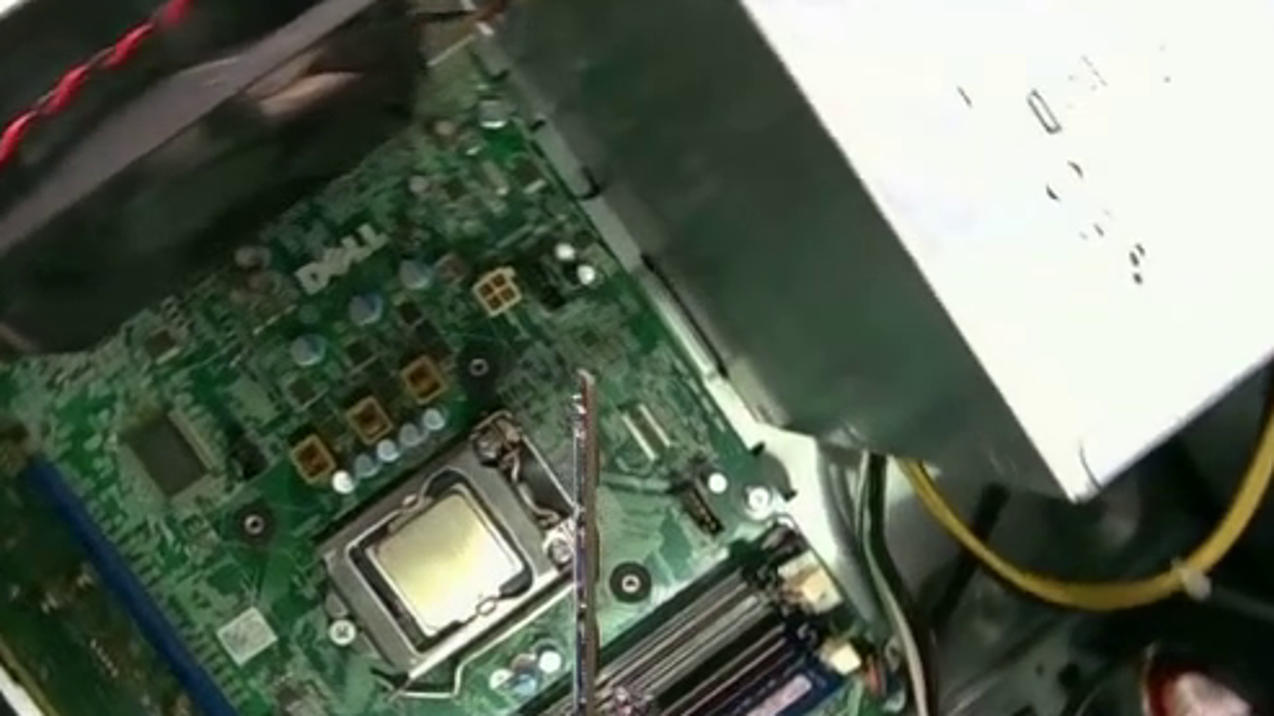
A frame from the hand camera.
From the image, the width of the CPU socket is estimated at 0.07 m.
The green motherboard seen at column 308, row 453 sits 0.28 m from the camera.
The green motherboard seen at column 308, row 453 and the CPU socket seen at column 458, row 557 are 0.05 m apart.
